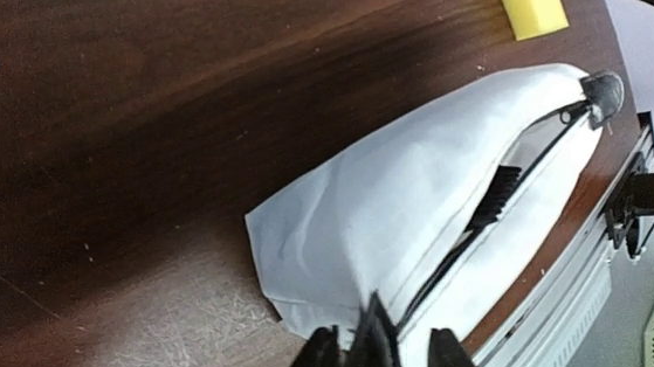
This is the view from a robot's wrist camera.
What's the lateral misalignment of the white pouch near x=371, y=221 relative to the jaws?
0.4 cm left
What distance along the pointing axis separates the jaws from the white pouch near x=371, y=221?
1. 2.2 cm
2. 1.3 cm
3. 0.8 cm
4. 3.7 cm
4.
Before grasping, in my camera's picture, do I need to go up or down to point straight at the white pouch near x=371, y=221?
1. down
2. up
2.
